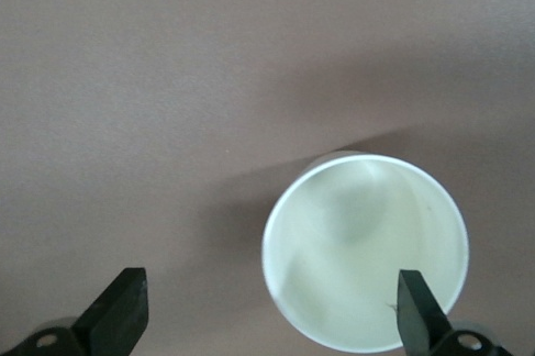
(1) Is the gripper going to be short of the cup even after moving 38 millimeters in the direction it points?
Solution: Yes.
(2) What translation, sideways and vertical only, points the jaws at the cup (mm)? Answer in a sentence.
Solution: Adjust 46 millimeters right and 9 millimeters up.
